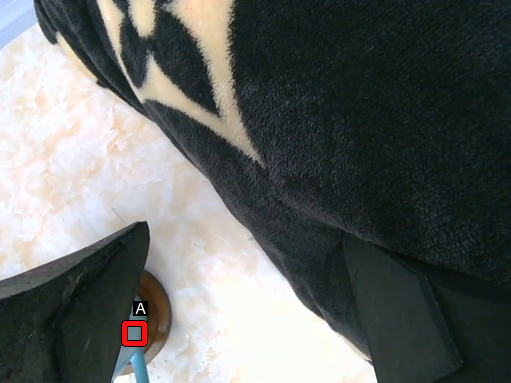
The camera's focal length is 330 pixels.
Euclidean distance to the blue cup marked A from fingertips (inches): 7.8
